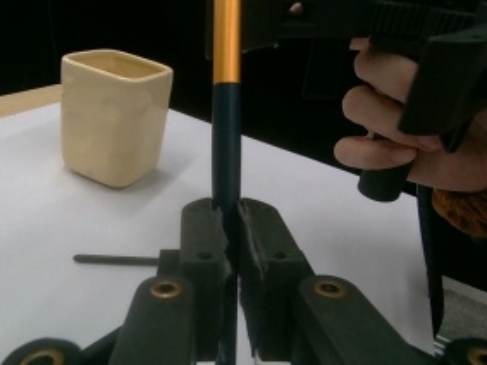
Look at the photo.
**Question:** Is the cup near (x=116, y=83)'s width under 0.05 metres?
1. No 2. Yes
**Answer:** 1

